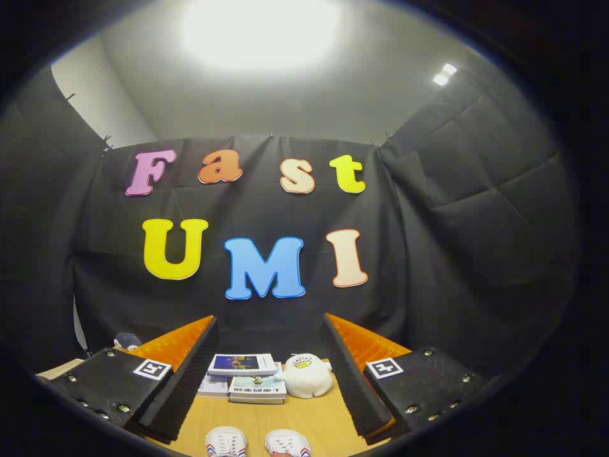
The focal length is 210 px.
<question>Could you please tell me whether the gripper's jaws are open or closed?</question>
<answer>The gripper's jaws are open.</answer>
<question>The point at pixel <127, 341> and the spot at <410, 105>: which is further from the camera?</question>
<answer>The spot at <410, 105>.</answer>
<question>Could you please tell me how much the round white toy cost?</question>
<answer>I can't tell its price from the photo.</answer>
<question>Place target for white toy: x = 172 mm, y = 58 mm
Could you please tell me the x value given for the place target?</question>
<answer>The x value given for the place target is 172 mm.</answer>
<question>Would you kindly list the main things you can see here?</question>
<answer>I can see colourful letters on a black cloth backdrop, a black and orange gripper, a round white toy, some stacked boxes or books, and a pair of white shoes on a wooden surface.</answer>
